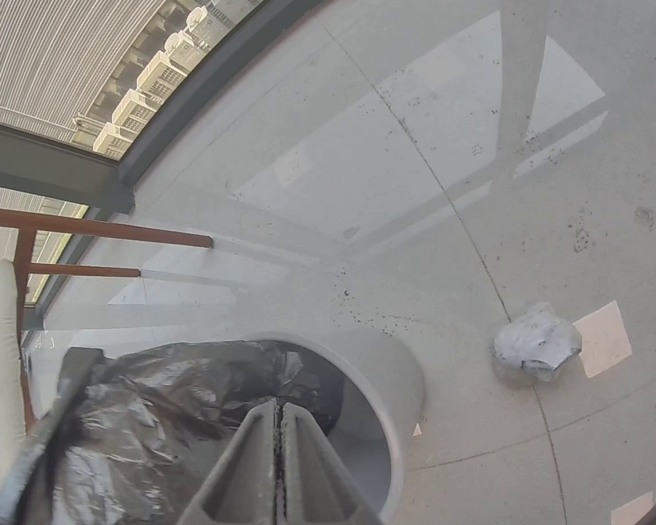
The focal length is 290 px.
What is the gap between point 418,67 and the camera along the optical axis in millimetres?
440

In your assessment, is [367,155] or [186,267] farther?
[186,267]

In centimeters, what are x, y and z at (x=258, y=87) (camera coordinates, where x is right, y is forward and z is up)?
(-14.9, 59.4, 39.9)

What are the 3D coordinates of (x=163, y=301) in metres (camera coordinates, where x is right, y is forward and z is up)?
(-0.429, 0.691, -0.106)

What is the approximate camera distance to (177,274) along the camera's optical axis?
0.670 m

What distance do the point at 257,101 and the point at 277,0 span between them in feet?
0.837

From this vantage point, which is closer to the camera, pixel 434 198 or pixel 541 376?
pixel 541 376

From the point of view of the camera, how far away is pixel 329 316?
490 millimetres

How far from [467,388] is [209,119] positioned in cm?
78.6

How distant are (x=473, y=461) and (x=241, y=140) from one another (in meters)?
0.739

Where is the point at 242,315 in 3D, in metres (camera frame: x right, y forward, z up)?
(-0.172, 0.571, -0.108)

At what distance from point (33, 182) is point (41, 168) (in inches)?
1.97

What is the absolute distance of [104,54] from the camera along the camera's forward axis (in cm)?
48.0

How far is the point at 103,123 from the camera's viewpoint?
0.641m

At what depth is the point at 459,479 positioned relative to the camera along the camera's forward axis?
377 mm

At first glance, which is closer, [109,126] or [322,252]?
[322,252]

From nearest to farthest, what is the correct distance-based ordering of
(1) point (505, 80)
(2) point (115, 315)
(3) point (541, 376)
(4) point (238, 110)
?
(3) point (541, 376)
(1) point (505, 80)
(4) point (238, 110)
(2) point (115, 315)

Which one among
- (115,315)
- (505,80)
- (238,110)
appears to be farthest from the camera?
(115,315)

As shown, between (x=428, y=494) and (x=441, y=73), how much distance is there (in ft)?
2.217

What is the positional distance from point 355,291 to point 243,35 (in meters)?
0.630

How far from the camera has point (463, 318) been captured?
0.404 meters

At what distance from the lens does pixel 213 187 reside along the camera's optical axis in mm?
632

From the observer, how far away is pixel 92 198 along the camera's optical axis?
684mm
